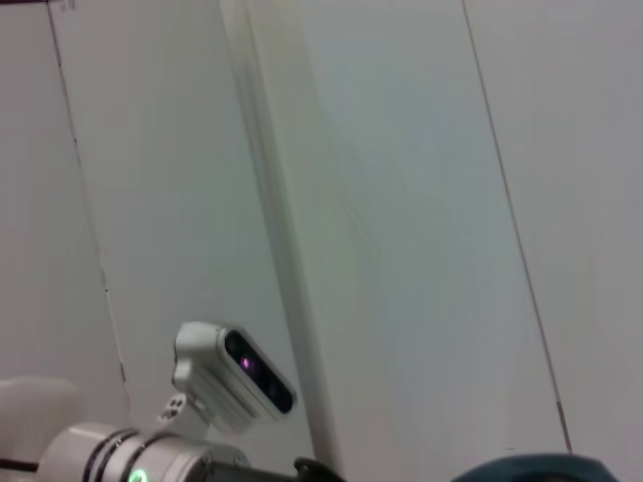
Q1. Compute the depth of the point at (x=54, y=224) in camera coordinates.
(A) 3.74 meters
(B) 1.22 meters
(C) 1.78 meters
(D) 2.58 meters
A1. (B) 1.22 meters

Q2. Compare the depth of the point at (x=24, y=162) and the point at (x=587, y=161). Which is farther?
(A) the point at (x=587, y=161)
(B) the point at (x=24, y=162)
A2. (B) the point at (x=24, y=162)

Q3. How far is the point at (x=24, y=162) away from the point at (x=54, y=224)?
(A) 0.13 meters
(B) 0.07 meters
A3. (A) 0.13 meters

